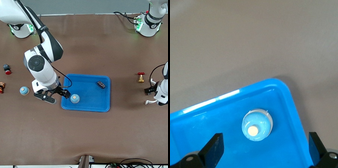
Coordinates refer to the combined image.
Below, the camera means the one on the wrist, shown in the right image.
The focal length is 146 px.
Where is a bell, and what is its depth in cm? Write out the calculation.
Position in the image: (256, 125)
Edges: (257, 109), (257, 141)
Size in the image = 141 - 109 = 32 px
Actual size ≈ 6.3 cm
Distance from the camera = focal length × actual size / size in the image = 146 × 6.3 / 32 = 28.7 cm
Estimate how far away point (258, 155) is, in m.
0.325
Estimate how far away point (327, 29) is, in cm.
28.8
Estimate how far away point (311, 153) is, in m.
0.135
